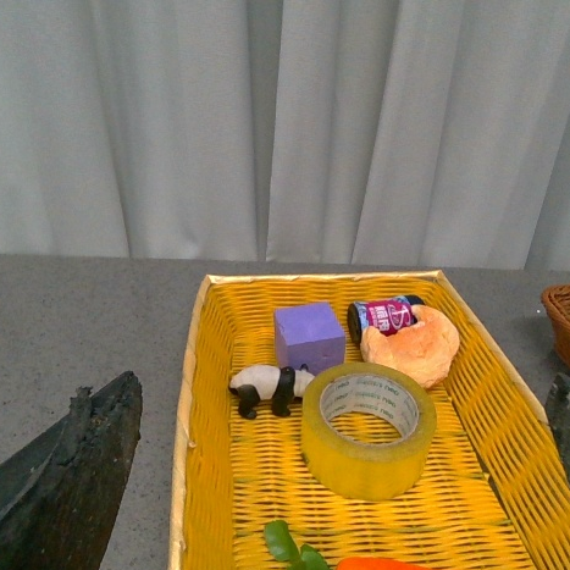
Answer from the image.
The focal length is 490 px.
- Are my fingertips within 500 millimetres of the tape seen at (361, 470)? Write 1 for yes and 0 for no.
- 1
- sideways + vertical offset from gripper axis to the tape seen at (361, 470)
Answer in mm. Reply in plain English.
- Aligning the claw with the tape seen at (361, 470) in the tool frame takes 40 millimetres right and 224 millimetres down.
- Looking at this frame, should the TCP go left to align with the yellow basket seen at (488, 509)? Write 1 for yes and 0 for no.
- 0
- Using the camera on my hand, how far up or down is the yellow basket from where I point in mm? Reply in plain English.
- In the end effector's frame, the yellow basket's up/down displacement from the approach line is 264 millimetres down.
